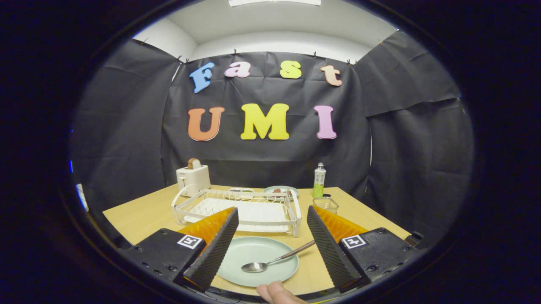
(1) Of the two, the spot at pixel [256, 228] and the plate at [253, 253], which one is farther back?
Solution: spot at pixel [256, 228]
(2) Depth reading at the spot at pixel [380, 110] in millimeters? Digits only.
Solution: 753
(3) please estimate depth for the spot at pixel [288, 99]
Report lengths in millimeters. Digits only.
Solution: 974
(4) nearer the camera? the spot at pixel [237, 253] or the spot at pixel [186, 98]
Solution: spot at pixel [237, 253]
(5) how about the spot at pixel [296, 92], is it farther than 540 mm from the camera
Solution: yes
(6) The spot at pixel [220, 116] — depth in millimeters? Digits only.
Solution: 944
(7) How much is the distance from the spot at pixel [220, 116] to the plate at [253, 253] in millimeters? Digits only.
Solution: 1003
